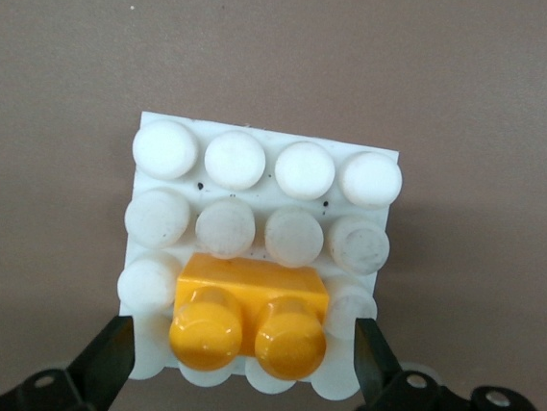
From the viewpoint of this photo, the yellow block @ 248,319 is 15 centimetres away.
